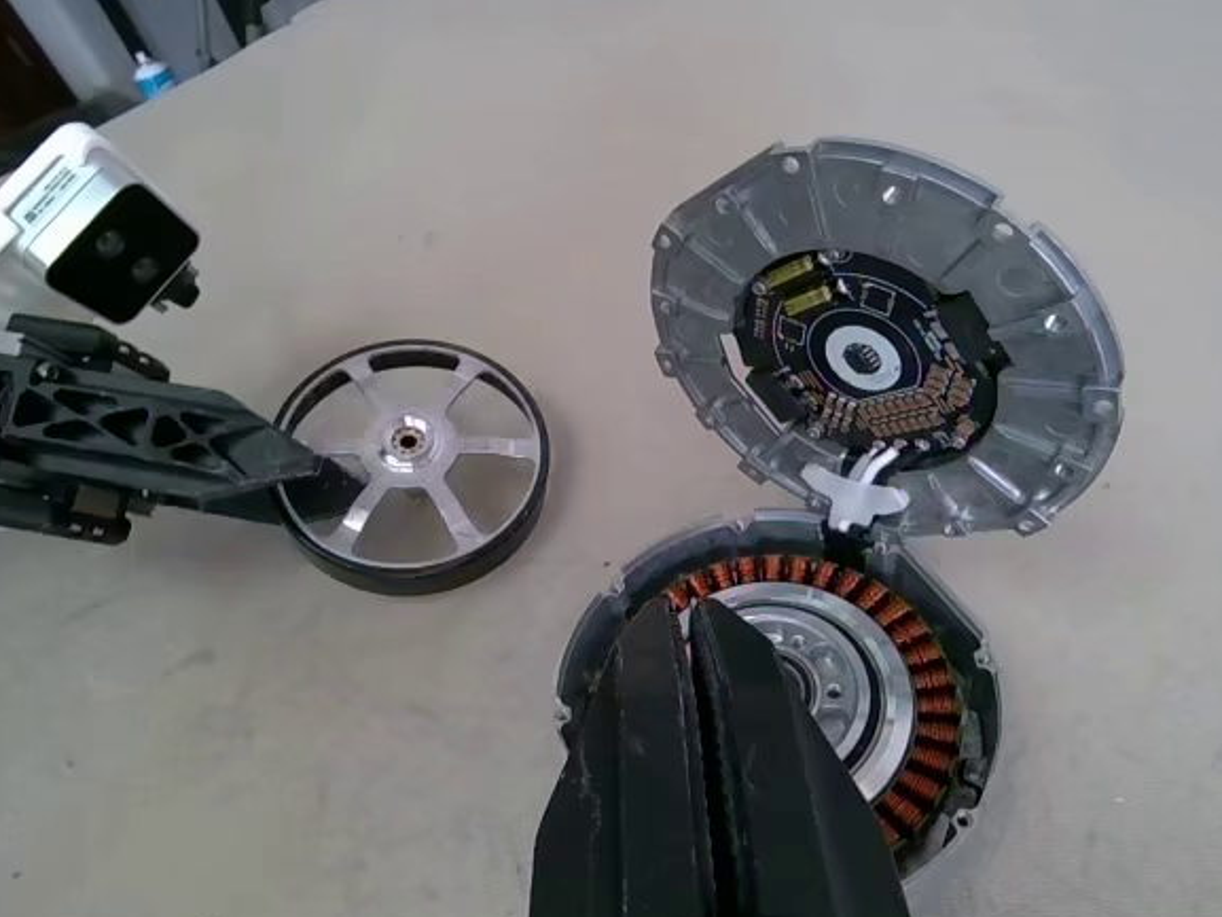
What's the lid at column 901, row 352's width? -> approximately 8.5 cm
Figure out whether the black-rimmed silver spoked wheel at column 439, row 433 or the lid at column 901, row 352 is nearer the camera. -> the lid
